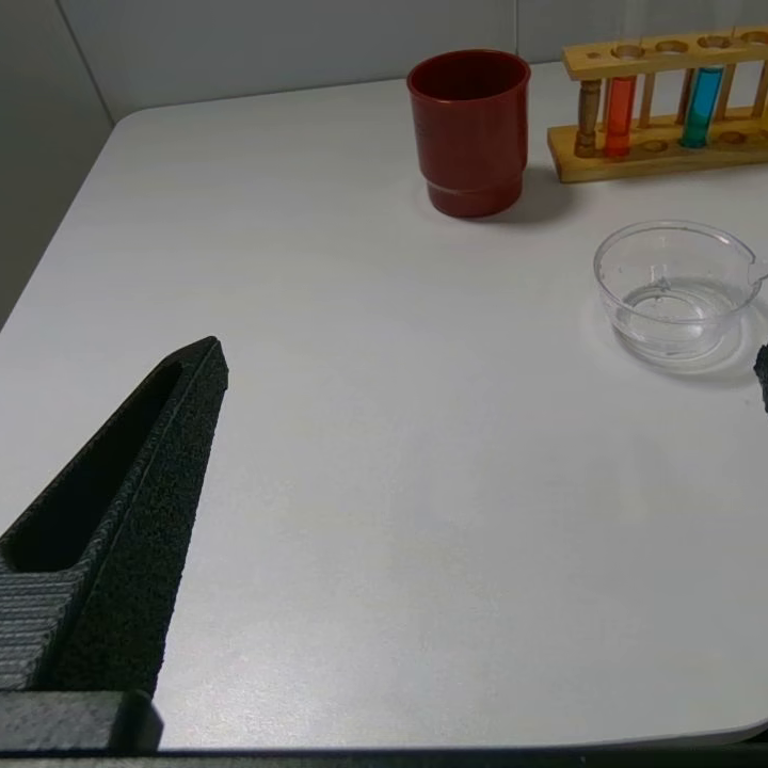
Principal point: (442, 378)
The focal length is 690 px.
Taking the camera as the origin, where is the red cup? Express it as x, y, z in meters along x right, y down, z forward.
0.009, -0.141, 0.463
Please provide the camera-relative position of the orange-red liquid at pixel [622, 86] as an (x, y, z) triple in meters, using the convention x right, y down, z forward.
0.123, -0.200, 0.469
